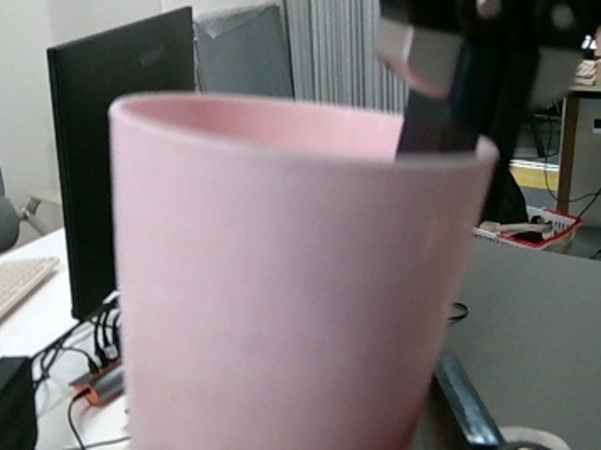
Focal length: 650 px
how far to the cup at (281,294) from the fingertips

Approximately 7.0 centimeters.

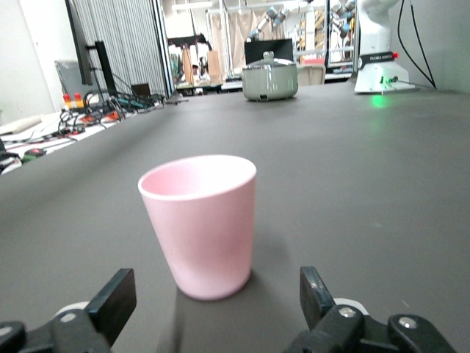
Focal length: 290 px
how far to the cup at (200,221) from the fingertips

Approximately 4.0 centimeters.

